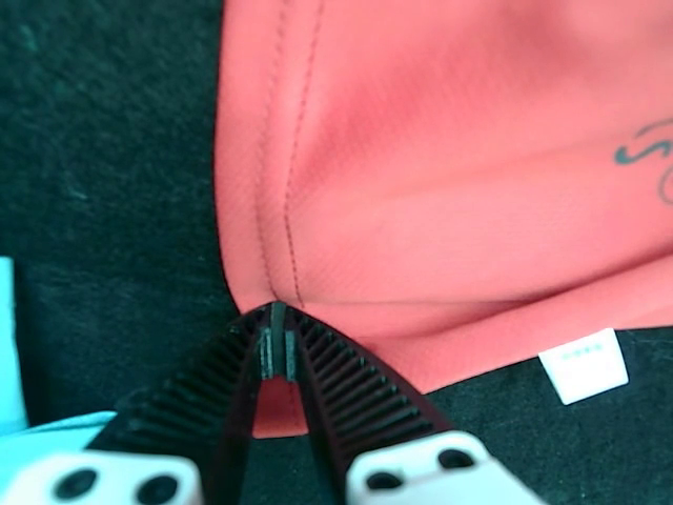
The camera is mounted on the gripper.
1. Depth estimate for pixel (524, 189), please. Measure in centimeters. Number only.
13
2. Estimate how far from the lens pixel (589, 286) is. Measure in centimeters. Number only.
15
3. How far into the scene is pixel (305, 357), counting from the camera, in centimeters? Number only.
11
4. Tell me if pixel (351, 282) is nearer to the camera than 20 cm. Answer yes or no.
yes
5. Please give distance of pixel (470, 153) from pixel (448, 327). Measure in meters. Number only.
0.06
